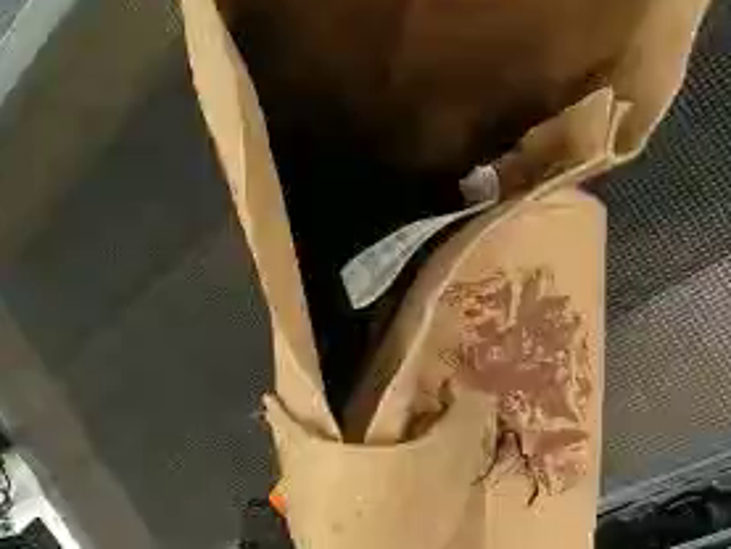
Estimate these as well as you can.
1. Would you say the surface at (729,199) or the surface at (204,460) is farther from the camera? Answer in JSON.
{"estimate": "surface at (204,460)"}
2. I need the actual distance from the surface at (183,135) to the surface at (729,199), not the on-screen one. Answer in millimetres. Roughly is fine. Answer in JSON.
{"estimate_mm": 455}
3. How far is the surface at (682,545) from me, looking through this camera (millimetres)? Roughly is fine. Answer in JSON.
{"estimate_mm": 777}
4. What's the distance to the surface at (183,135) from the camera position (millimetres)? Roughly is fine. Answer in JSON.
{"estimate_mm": 608}
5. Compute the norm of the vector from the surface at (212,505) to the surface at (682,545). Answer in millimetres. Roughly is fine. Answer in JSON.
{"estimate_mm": 594}
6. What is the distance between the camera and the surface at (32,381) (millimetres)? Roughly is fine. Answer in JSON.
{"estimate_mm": 711}
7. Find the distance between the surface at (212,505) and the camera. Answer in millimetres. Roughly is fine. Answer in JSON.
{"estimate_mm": 641}
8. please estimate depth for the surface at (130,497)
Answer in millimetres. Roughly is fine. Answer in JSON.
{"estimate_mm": 679}
